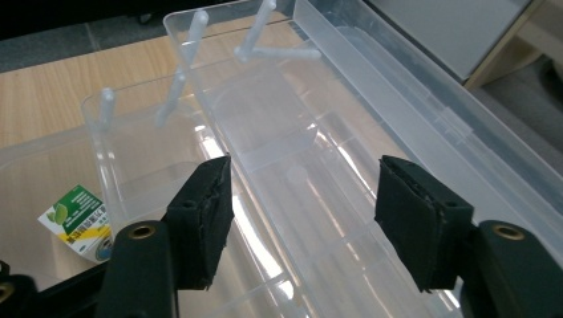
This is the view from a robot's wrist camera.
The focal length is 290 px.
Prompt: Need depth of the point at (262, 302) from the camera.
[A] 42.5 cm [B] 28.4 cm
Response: B

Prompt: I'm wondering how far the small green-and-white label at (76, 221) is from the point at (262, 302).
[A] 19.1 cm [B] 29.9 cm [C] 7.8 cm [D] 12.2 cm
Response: A

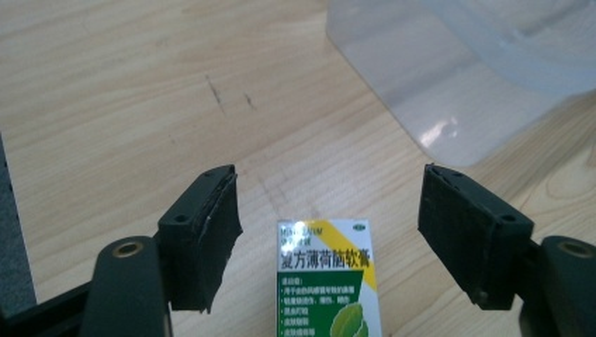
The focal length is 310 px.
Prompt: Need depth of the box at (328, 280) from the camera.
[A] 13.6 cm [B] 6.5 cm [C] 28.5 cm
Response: A

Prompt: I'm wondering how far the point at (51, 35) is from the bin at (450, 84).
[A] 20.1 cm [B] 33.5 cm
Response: B

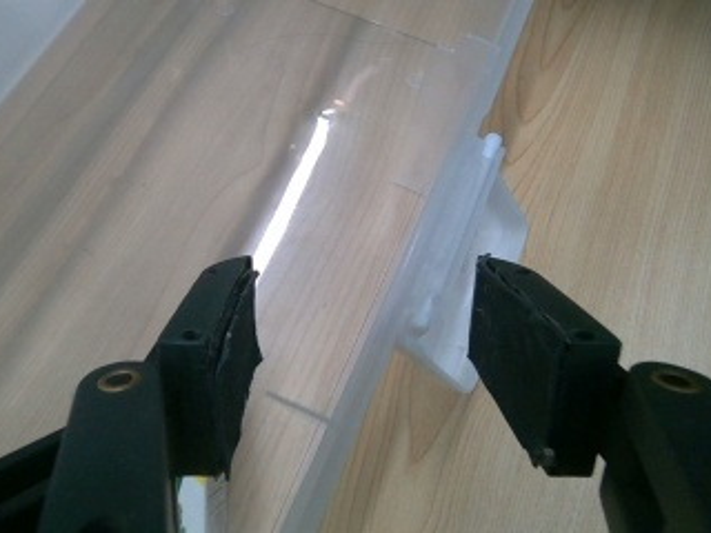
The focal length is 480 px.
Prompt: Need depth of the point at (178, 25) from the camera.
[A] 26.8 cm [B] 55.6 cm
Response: A

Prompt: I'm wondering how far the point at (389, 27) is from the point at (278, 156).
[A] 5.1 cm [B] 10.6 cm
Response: B

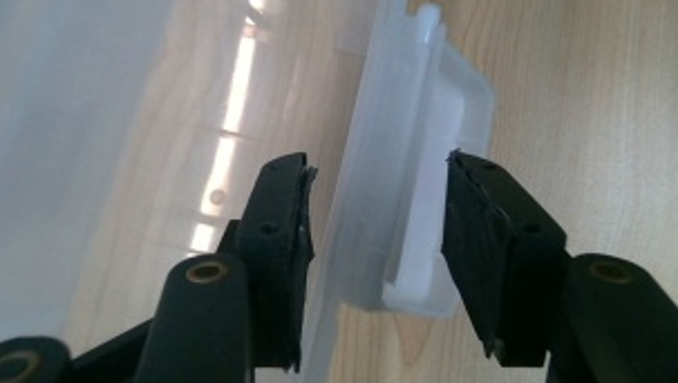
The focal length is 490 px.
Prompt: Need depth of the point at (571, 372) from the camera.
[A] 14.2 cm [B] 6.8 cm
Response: B

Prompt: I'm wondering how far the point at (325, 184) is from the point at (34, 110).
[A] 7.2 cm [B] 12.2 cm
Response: B

